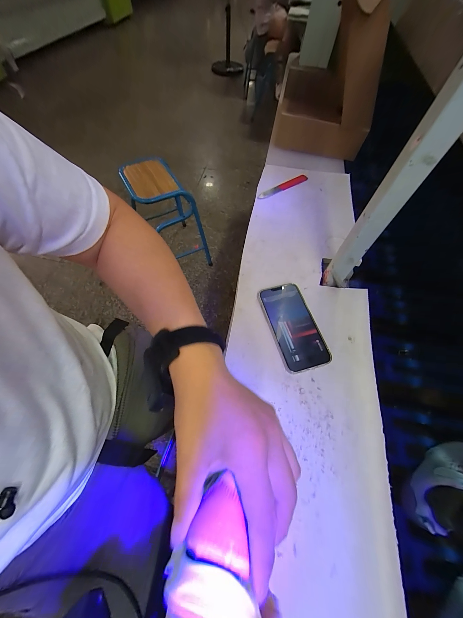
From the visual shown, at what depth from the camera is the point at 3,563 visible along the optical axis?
24.1 cm

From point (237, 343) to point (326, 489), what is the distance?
235 millimetres

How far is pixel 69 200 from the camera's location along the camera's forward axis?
8.63 inches

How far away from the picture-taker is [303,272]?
1.519ft

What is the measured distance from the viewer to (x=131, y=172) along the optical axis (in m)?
1.048

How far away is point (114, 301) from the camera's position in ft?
4.073

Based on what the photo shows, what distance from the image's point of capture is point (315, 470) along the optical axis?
12.20 inches

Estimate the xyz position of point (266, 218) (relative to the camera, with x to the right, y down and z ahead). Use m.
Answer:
(0.085, -0.220, 0.551)

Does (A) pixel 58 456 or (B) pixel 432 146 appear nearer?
(B) pixel 432 146

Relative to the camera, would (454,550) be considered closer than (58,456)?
No

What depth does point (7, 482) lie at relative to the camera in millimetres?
224

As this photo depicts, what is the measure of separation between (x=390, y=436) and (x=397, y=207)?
0.375 meters

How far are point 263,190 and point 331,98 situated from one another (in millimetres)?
566

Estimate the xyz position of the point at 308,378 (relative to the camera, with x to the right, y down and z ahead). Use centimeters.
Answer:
(12.5, 11.2, 36.7)

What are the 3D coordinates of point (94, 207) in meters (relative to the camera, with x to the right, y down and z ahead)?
(-0.148, -0.110, 0.244)

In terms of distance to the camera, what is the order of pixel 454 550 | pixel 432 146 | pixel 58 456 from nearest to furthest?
pixel 432 146, pixel 58 456, pixel 454 550

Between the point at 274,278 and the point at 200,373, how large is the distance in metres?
0.304

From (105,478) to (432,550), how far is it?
1.818 feet

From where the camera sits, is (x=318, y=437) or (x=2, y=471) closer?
(x=2, y=471)

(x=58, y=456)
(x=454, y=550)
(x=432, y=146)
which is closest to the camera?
(x=432, y=146)

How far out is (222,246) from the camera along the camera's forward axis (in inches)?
57.67

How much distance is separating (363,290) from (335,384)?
0.623ft

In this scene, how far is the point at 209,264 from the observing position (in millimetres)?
1382
